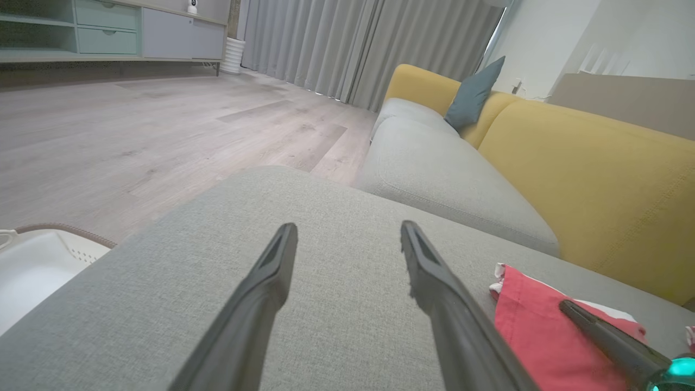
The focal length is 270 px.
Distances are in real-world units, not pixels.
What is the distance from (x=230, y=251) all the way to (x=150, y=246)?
0.269 feet

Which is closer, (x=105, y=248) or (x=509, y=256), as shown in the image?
(x=509, y=256)

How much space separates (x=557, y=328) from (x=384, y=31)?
12.399 ft

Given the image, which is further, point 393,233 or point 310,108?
point 310,108

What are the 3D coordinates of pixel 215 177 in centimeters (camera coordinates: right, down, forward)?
(-54.2, -12.2, 108.3)

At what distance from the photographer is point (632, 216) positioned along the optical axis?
582mm

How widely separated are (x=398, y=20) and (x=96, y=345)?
389.0 cm

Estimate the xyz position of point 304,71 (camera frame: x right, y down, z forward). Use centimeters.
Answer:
(-57.5, -183.5, 356.5)

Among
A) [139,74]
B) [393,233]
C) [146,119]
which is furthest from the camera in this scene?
[139,74]

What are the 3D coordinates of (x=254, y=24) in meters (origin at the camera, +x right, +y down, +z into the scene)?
(-1.209, -2.401, 3.399)

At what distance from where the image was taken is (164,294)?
227 mm

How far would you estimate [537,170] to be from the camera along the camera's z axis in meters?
0.970

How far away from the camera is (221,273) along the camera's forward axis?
10.10 inches

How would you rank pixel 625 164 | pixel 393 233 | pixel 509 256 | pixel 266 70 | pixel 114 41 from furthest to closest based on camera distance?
pixel 266 70 > pixel 114 41 > pixel 625 164 > pixel 509 256 > pixel 393 233

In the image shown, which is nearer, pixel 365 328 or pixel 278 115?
pixel 365 328

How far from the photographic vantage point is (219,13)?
2795 millimetres

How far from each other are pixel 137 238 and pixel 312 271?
19.8 cm

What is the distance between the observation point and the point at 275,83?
129.40 inches

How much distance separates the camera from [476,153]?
1.297 m

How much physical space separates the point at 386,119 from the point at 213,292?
1.489 metres

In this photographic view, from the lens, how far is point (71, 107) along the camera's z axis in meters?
1.220

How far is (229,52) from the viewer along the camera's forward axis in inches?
113.19

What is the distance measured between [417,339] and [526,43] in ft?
9.162
